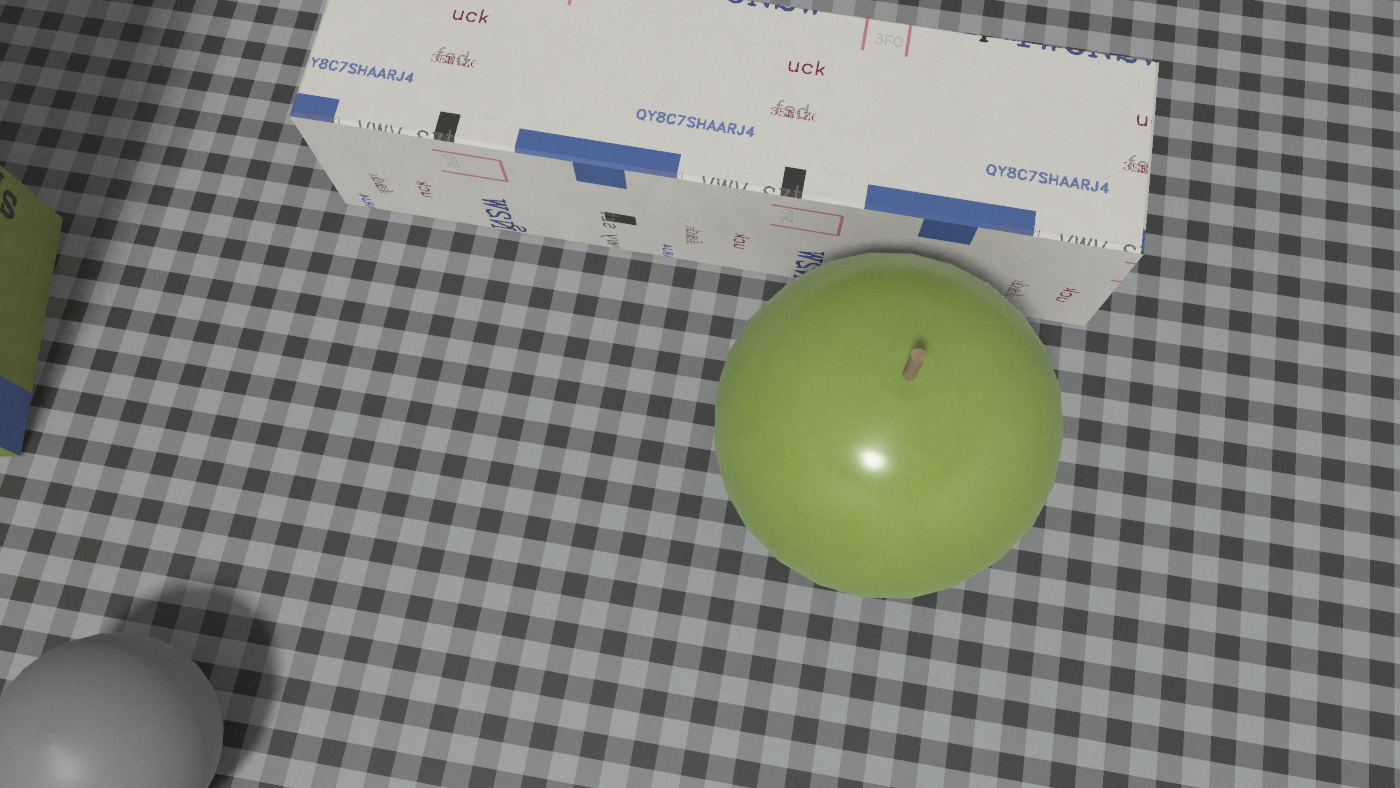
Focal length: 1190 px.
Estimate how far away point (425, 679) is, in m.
0.26
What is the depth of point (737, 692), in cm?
25.9
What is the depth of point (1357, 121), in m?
0.30
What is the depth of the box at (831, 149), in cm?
25.3
